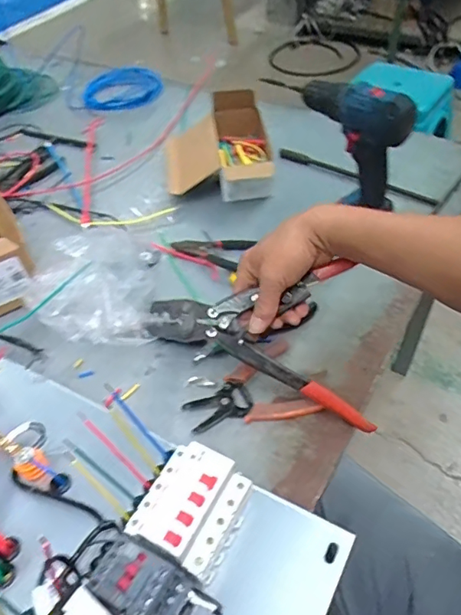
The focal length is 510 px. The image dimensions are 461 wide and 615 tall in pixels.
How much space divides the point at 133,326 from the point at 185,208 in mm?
289

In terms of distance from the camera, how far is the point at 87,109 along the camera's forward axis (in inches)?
42.75

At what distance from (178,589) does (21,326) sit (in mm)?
372

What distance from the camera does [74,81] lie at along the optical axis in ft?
3.685

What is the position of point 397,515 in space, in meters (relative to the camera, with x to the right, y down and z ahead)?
(0.179, 0.224, 0.546)

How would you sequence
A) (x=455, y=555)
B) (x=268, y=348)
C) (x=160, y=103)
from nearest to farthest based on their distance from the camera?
1. (x=455, y=555)
2. (x=268, y=348)
3. (x=160, y=103)

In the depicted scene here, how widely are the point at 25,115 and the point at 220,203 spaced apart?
534 mm

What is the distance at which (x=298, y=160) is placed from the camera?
0.905 meters

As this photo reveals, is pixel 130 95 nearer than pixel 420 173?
No

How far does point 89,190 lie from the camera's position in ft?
2.811

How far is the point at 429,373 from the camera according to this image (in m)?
1.307

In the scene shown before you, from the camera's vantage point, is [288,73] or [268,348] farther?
[288,73]

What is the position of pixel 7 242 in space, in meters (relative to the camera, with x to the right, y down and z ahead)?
(-0.283, -0.083, 0.647)

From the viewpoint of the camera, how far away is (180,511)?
419mm

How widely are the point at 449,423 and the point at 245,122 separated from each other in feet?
2.809

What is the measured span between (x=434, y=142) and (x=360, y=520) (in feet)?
2.232

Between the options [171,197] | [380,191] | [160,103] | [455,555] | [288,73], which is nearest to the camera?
[455,555]

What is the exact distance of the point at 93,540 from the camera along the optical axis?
46.1 cm

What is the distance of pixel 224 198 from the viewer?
2.718 ft

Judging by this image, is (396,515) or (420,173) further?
(420,173)

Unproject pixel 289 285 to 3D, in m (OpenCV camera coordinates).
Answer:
(0.060, -0.023, 0.525)

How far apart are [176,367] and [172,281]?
0.144 m

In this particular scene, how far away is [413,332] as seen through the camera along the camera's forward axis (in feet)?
4.385
